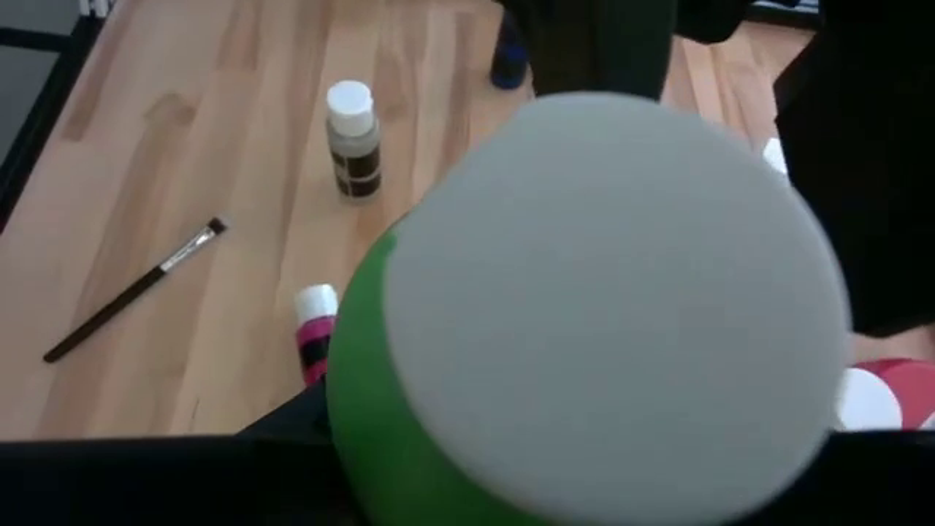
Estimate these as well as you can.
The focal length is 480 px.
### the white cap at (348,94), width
2.6cm

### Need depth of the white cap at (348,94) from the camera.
29.3cm

